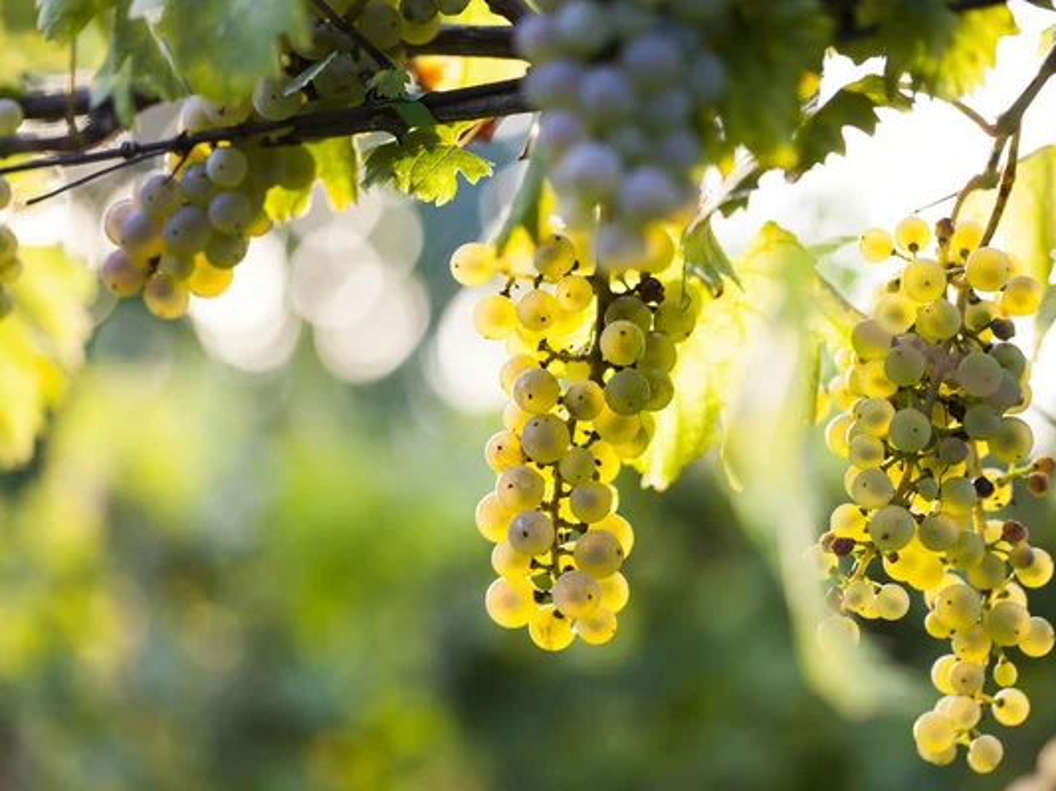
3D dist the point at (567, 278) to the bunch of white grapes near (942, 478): 146 millimeters
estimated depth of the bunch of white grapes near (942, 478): 627 millimeters
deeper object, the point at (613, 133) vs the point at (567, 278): the point at (567, 278)
